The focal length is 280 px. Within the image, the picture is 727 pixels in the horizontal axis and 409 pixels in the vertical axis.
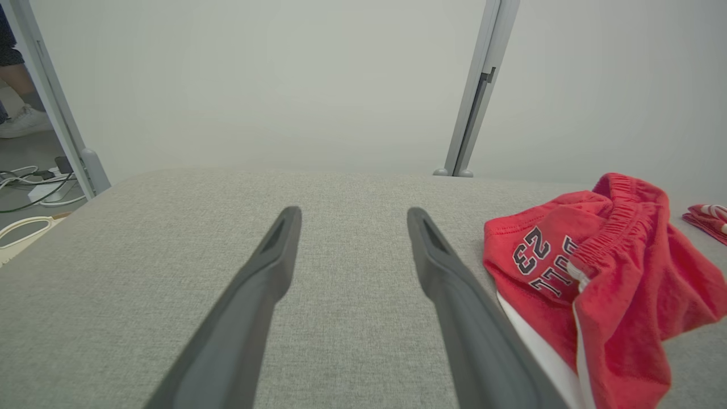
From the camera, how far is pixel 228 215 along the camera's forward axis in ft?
1.078

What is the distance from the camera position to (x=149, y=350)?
19.2cm

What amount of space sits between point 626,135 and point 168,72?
3.800 feet

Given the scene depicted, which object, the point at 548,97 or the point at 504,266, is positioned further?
the point at 548,97

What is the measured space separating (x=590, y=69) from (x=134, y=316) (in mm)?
908

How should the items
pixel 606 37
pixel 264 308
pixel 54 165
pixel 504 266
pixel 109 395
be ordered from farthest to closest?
pixel 54 165, pixel 606 37, pixel 504 266, pixel 109 395, pixel 264 308

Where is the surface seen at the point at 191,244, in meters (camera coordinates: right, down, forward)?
(-0.176, 0.052, 0.284)

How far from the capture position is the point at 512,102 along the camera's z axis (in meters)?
0.671

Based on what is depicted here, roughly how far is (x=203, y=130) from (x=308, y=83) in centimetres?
30.5

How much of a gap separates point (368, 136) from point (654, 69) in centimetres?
69.2

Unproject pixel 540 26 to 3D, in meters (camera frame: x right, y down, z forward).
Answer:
(0.383, -0.360, 0.583)

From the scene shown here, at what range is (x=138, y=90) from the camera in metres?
0.655

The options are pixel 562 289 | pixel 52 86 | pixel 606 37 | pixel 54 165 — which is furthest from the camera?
pixel 54 165

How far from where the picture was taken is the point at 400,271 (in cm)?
26.2

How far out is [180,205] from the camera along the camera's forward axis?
1.131 ft

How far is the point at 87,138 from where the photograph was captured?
72.4cm

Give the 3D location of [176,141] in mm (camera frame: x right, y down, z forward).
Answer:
(-491, -140, 725)

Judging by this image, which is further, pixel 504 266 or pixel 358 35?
pixel 358 35

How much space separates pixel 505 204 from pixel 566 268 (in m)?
0.186

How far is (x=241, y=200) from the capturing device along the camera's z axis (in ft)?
1.179

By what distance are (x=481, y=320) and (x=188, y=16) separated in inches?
30.11

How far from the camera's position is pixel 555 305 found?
209 mm
